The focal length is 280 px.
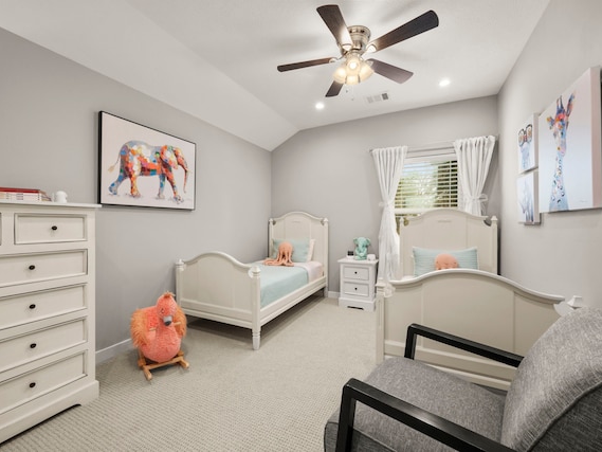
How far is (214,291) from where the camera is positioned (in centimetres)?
279

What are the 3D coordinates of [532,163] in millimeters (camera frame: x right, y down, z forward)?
(1751, -475, 2235)

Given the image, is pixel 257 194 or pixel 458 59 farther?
pixel 257 194

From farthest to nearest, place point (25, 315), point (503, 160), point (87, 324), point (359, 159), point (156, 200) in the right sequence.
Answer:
point (359, 159) > point (503, 160) > point (156, 200) > point (87, 324) > point (25, 315)

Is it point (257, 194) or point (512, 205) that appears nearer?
point (512, 205)

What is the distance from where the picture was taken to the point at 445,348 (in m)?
1.81

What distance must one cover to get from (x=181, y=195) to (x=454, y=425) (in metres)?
2.98

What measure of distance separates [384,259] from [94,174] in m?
3.44

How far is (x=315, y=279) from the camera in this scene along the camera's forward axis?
12.9ft

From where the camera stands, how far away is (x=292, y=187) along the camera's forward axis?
184 inches

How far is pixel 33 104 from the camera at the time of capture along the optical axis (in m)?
1.88

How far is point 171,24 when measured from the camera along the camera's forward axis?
7.07 ft

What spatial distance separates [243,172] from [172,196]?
1386mm

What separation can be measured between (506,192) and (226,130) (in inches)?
134

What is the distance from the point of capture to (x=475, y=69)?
2952 millimetres

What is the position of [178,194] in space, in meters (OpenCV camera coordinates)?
(-1.36, -0.35, 3.00)

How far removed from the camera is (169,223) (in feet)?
9.65

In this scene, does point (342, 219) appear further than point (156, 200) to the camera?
Yes

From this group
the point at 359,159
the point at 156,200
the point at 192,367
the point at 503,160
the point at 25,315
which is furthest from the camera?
the point at 359,159

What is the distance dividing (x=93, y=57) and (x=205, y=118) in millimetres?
1315

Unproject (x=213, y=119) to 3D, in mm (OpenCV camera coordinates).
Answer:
(-1114, -1341, 3455)

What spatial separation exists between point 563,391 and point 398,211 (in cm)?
340

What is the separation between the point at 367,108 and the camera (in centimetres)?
386
